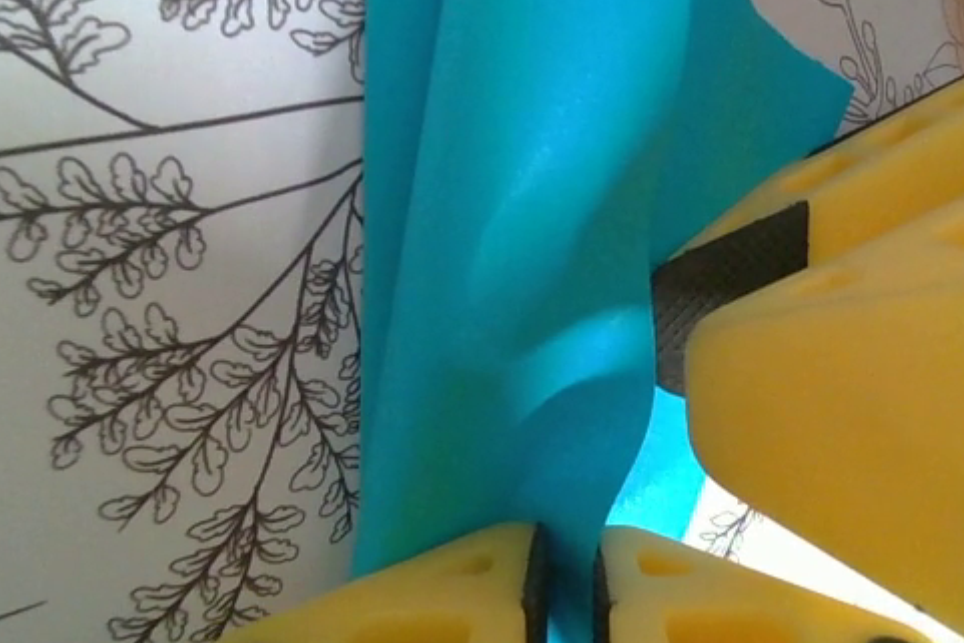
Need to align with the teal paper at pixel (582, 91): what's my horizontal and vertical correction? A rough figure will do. right: 0 centimetres, up: 5 centimetres
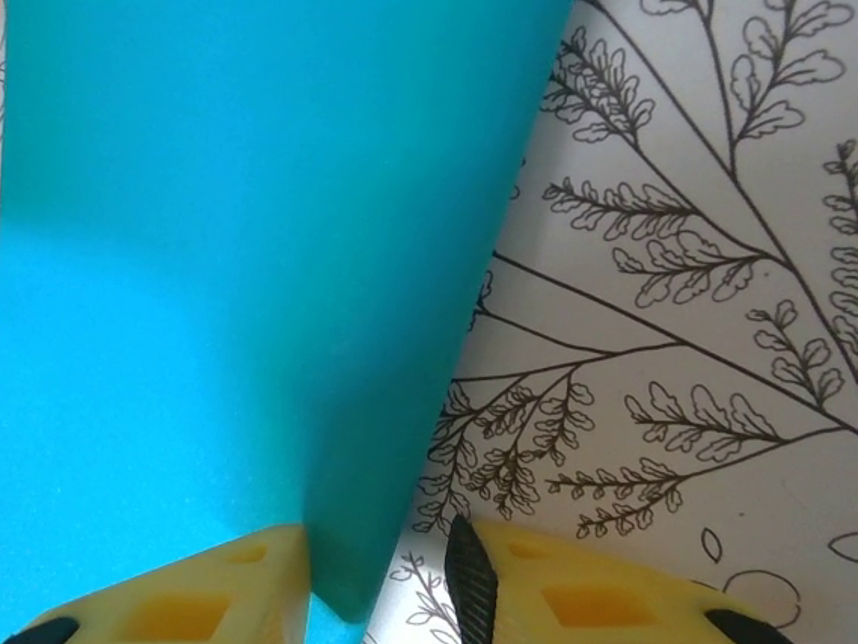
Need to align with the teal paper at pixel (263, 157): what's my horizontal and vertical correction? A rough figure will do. left: 2 centimetres, up: 6 centimetres
